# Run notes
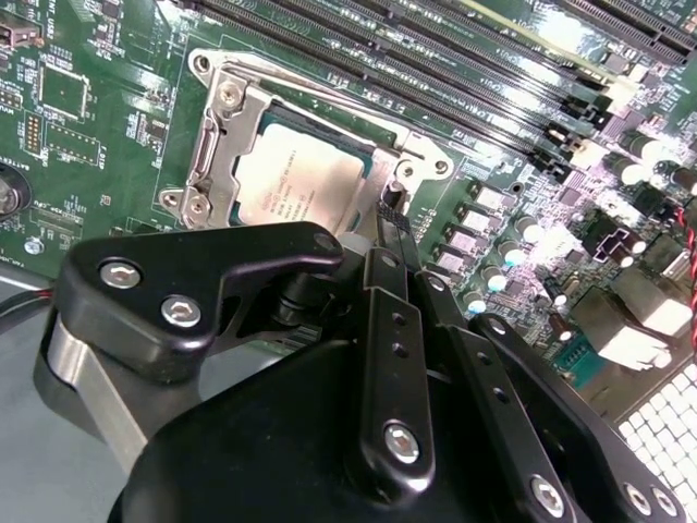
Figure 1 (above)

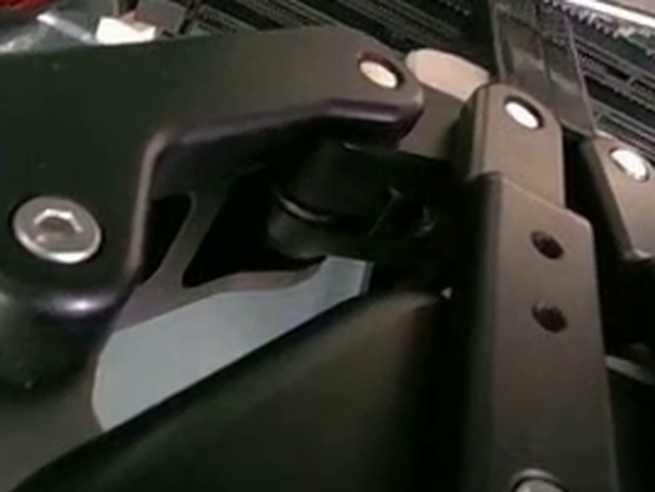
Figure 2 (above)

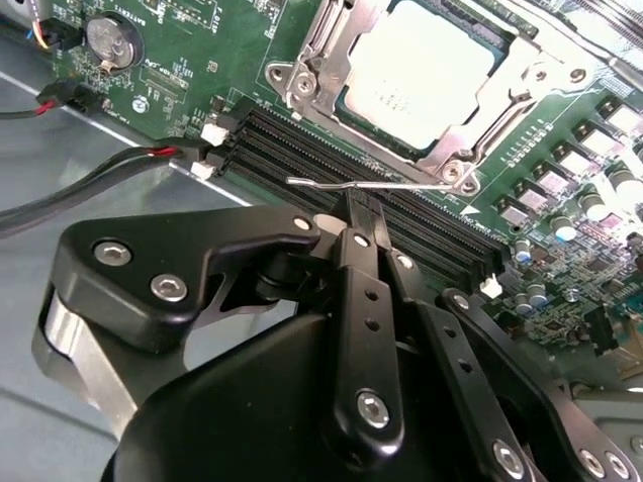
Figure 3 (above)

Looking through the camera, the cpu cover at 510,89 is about 14.0 cm away.
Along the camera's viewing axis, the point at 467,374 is 8.1 cm out.
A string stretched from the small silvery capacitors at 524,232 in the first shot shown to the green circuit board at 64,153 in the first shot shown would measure 18.3 cm.
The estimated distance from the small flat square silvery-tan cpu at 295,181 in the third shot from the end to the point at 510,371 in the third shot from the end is 9.9 cm.
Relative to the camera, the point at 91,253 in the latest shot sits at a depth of 7.1 cm.
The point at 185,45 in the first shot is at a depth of 14.6 cm.
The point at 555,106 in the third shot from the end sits 15.0 cm from the camera.
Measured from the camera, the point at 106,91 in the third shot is 18.4 cm away.
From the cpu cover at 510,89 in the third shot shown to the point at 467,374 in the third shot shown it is 10.7 cm.
